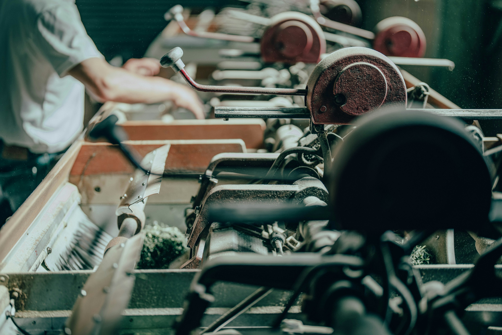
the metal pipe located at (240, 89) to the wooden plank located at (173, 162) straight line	0.507 metres
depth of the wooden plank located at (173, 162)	1.268 metres
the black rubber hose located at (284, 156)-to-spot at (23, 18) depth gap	0.260 metres
